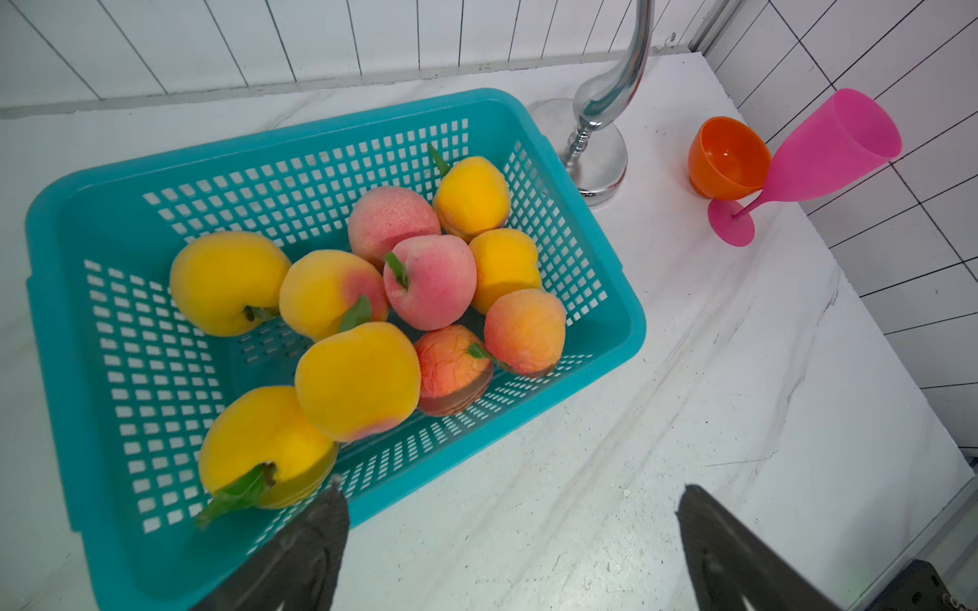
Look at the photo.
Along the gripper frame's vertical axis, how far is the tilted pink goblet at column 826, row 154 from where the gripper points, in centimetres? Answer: 6.2 cm up
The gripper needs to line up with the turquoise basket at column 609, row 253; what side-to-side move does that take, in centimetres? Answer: 9.0 cm to the right
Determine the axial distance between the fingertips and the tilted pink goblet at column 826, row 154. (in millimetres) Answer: Approximately 300 mm
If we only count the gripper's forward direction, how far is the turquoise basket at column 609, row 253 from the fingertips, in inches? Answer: Approximately 8.4 in
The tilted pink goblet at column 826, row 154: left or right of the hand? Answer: Right
